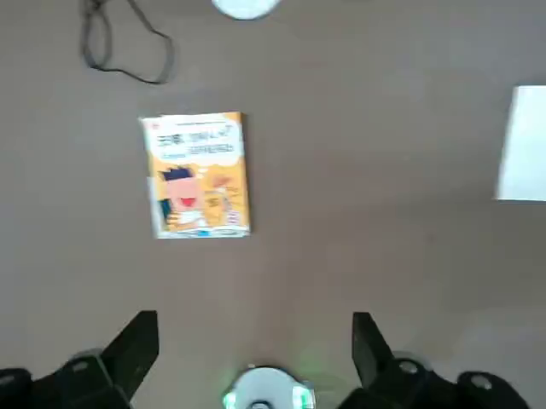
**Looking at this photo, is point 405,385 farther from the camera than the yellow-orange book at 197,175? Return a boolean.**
False

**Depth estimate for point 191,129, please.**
Its depth is about 60.6 cm.

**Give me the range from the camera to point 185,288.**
About 71.0 cm from the camera.

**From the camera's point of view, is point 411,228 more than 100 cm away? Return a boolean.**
False

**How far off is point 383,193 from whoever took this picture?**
Point 383,193 sits about 65.3 cm away.

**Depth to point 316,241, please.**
67.9 cm, roughly.

